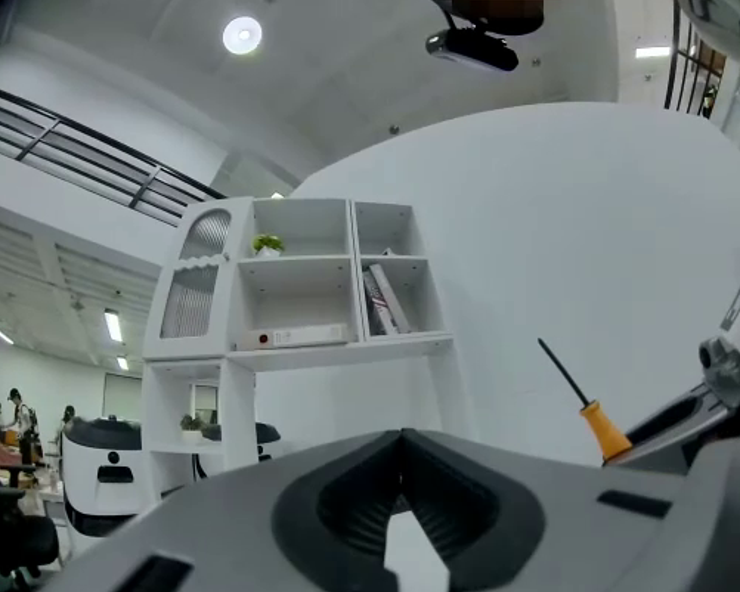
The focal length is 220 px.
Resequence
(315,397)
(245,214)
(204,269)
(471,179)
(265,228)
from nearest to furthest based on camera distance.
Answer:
1. (204,269)
2. (245,214)
3. (265,228)
4. (471,179)
5. (315,397)

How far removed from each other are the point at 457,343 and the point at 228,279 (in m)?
0.78

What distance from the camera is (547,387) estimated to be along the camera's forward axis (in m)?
0.62

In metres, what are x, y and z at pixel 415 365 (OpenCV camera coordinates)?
(0.220, 0.337, 1.030)

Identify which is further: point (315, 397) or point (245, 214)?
point (315, 397)

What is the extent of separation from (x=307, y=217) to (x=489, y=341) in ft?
3.18

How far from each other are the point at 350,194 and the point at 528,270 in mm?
1598

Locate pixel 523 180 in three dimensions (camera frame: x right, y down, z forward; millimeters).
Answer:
(783, -634, 962)

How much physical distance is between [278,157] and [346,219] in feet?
13.32

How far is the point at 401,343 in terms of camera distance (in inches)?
26.31

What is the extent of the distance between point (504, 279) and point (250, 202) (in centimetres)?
112.6

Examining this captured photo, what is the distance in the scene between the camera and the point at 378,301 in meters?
0.75

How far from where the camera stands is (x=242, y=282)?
77.1 cm

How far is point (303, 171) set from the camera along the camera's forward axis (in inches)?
167.51

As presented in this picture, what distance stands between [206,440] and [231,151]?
470.9 cm

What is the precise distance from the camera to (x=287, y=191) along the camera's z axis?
4.51 meters

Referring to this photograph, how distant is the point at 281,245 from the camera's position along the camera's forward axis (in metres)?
0.86

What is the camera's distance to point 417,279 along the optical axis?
958mm

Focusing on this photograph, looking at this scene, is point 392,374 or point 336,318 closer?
point 336,318

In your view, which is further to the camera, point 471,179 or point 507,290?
point 471,179

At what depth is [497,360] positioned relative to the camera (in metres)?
0.78

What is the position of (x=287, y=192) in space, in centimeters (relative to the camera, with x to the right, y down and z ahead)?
(-177.5, -221.0, 455.3)

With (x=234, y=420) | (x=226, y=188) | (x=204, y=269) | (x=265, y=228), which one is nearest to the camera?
(x=234, y=420)
